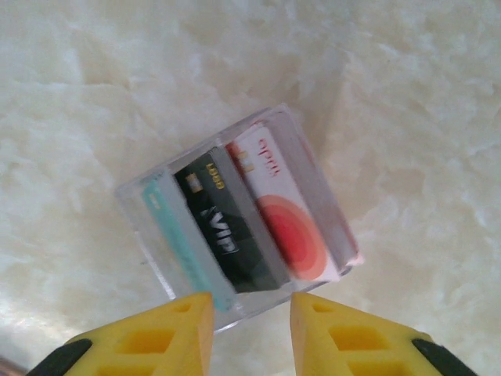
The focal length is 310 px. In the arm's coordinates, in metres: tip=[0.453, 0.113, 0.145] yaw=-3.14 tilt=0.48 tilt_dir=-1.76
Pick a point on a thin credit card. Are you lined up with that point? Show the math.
Thin credit card: pixel (221, 221)
Going straight down, the gripper lands at: (236, 254)
Offset right in the picture ~ -0.008 m
Offset up in the picture ~ 0.020 m
Picture right, in the arm's axes = (cos(yaw), sin(yaw)) = (cos(-3.14), sin(-3.14)) = (-1.000, -0.002)
Picture up, in the arm's axes = (-sin(yaw), cos(yaw)) = (0.002, -1.000)
Move = offset right * picture right + offset up * picture up = -0.008 * (-1.000, -0.002) + 0.020 * (0.002, -1.000) = (0.008, -0.020) m
New position = tip + move = (0.453, 0.113) + (0.008, -0.020) = (0.461, 0.093) m
Distance to move = sqrt(0.008**2 + (-0.020)**2) = 0.022 m
Lined up (within 0.02 m)? 0.022 >= 0.02, so no
